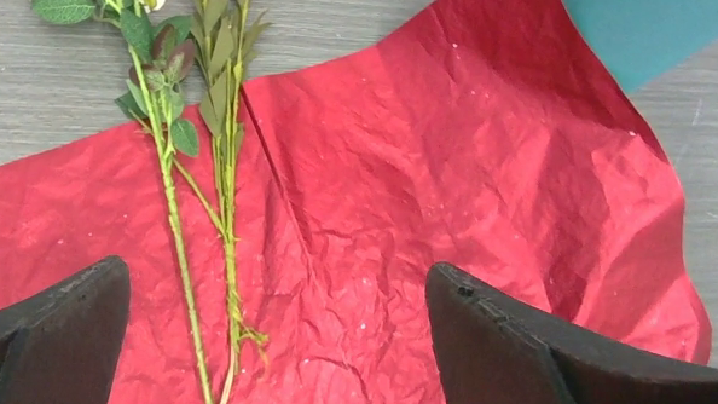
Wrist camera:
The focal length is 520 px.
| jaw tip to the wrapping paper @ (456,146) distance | 0.291 m |
